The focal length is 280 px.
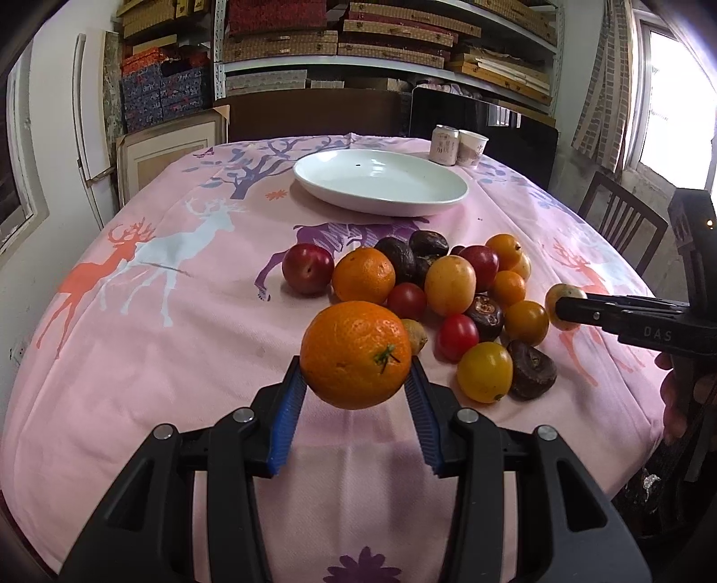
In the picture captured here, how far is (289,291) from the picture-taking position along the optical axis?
22.0cm

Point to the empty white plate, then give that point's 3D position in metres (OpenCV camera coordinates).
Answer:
(381, 184), at (0.042, -0.171, 0.400)

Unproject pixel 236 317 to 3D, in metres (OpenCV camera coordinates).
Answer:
(-0.087, 0.016, 0.190)

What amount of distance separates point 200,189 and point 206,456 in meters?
0.430

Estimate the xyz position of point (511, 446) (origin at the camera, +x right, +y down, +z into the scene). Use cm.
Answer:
(4.6, 4.5, 6.3)

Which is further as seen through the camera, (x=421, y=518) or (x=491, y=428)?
(x=421, y=518)

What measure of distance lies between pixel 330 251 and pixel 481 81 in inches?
58.96

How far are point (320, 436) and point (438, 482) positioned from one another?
2.65 inches

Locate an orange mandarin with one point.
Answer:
(355, 354)

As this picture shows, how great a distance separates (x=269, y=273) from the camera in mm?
236

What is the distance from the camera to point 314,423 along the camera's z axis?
0.464ft

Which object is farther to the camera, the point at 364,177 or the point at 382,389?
the point at 364,177

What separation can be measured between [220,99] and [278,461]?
4.692 feet

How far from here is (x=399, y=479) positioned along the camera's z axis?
108mm

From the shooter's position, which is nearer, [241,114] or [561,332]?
[561,332]

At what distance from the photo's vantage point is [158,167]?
97.5 centimetres

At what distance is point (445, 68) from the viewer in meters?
0.995

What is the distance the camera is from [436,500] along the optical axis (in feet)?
0.328

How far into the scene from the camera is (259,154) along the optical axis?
50.4 centimetres
